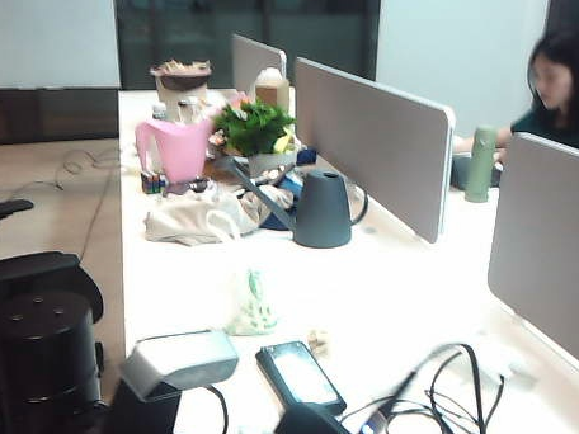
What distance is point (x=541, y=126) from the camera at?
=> 205 centimeters
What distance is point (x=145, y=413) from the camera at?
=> 34 centimeters
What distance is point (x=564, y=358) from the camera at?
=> 96 centimeters
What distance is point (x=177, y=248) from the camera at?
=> 138 centimeters
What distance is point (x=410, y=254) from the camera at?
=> 135 centimeters
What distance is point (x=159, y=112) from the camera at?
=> 228 centimeters
